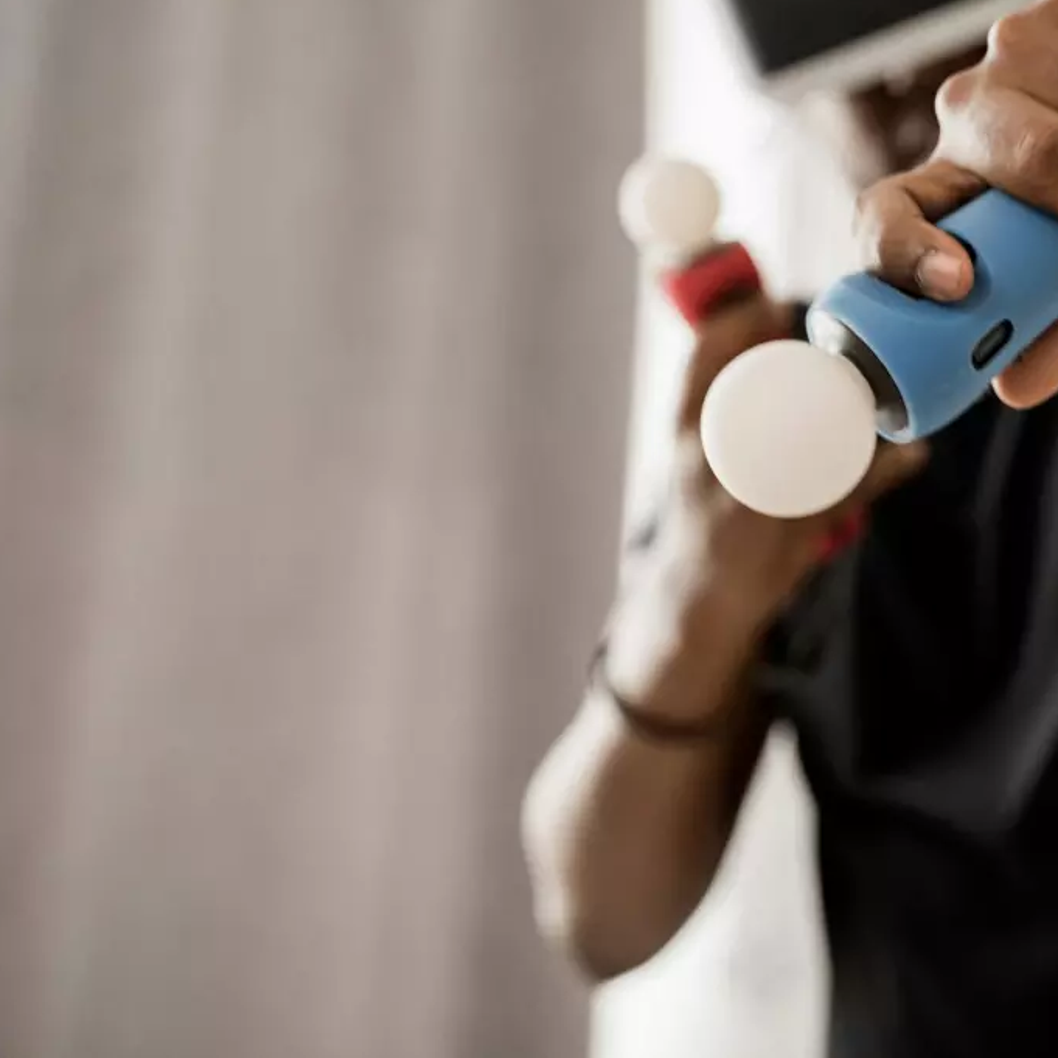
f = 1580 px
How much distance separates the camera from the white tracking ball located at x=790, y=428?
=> It's about 395 mm away.
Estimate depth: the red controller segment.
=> Looks like 724 mm.
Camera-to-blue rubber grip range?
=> Its depth is about 417 mm.
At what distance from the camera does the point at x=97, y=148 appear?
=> Maybe 1019 mm.
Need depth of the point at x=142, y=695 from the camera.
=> The point at x=142, y=695 sits about 976 mm away.
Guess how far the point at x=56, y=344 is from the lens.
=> About 985 mm from the camera.
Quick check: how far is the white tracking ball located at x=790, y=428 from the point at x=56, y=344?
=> About 717 mm, straight-line.
